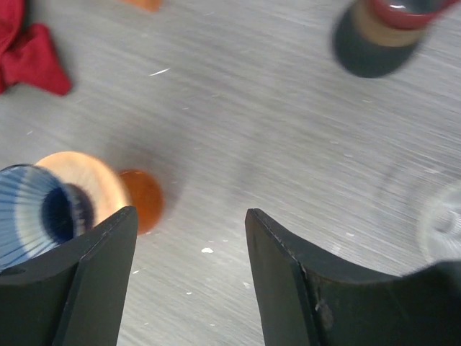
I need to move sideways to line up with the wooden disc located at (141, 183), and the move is 6.5 centimeters left.
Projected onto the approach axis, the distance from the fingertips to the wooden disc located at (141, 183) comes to 16.7 centimeters.
